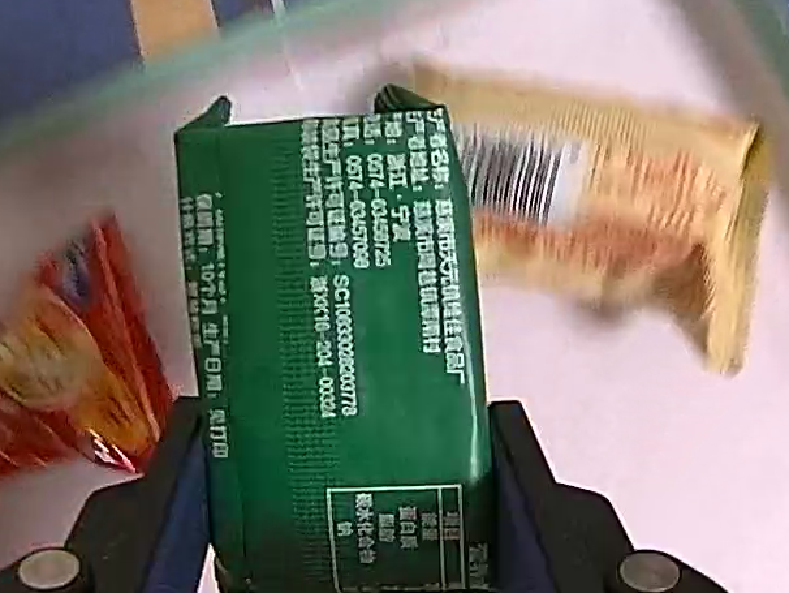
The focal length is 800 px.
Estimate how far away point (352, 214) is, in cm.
10.4
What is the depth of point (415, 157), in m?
0.103
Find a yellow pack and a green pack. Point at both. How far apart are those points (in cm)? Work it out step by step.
Yellow pack: at (625, 230), depth: about 16.1 cm
Green pack: at (339, 347), depth: about 10.3 cm
Difference across the image: about 6.2 cm
Depth difference = 16.1 - 10.3 = 5.8 cm
Straight-line distance = sqrt(difference across the image^2 + depth difference^2) = sqrt(6.2^2 + 5.8^2) = 8.5 cm
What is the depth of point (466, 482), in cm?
10.0
